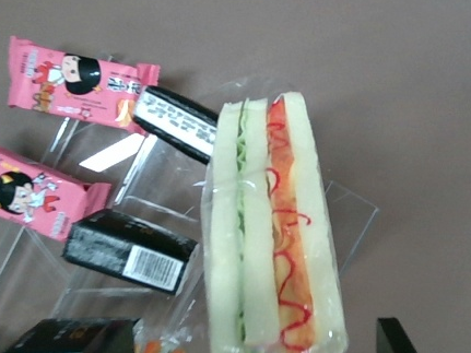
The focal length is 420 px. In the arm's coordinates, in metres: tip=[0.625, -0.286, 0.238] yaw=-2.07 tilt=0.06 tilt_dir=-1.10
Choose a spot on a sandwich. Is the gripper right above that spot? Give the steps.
Sandwich: at (273, 245)
Going straight down, the gripper lands at: (259, 321)
Gap right in the picture ≈ 0.005 m
Gap up in the picture ≈ 0.023 m
Picture right, in the arm's axes = (cos(yaw), sin(yaw)) = (cos(-2.07), sin(-2.07)) = (-0.479, -0.878)
Picture up, in the arm's axes = (-sin(yaw), cos(yaw)) = (0.878, -0.479)
Move = gap right × picture right + gap up × picture up = 0.005 × (-0.479, -0.878) + 0.023 × (0.878, -0.479) = (0.018, -0.015) m
New position = tip + move = (0.625, -0.286) + (0.018, -0.015) = (0.643, -0.301) m
Length of the move = √(0.018² + (-0.015)²) = 0.023 m
Lined up (within 0.02 m)? 0.023 ≥ 0.02, so no
